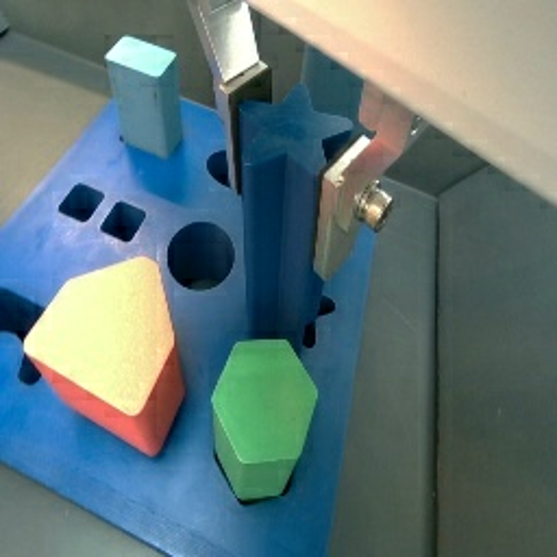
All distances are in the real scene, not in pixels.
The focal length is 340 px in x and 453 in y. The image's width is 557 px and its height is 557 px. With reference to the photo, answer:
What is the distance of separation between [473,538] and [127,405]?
0.194m

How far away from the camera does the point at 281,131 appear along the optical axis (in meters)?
0.129

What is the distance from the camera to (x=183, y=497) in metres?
0.158

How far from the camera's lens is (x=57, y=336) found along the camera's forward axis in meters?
0.133

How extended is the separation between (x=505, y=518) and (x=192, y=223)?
0.227 m

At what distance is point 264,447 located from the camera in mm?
122

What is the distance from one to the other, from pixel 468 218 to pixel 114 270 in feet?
0.952

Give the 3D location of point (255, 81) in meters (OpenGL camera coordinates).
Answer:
(-0.007, 0.063, -0.143)

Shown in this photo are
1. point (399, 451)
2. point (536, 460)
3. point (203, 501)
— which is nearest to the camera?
point (203, 501)

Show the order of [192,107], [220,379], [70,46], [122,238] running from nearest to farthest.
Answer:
[220,379] < [122,238] < [192,107] < [70,46]

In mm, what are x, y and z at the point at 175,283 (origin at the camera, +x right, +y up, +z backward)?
(-60, -3, -209)

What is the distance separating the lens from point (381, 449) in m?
0.228

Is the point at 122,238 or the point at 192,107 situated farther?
the point at 192,107

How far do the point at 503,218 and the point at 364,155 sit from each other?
22.7 cm

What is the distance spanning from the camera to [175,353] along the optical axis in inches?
5.56

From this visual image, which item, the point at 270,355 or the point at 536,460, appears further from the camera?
the point at 536,460

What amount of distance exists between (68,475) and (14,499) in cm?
6.9

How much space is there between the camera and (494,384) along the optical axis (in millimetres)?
220

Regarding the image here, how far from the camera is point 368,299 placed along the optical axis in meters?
0.282

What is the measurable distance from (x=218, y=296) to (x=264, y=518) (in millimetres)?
96

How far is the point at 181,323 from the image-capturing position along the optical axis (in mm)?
198

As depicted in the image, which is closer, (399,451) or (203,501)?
(203,501)

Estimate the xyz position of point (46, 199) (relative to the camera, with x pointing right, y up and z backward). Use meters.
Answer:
(-0.153, 0.040, -0.228)
